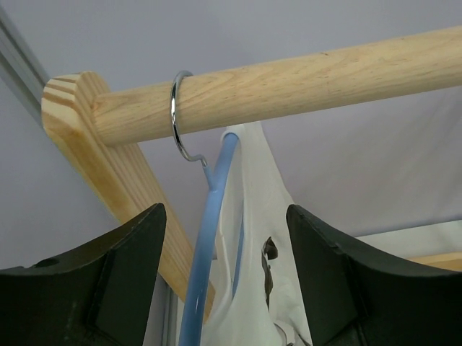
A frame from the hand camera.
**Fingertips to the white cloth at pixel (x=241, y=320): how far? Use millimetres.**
Roughly 120 millimeters

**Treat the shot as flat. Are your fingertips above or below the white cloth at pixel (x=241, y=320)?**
Above

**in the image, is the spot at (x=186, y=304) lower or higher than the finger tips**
Lower

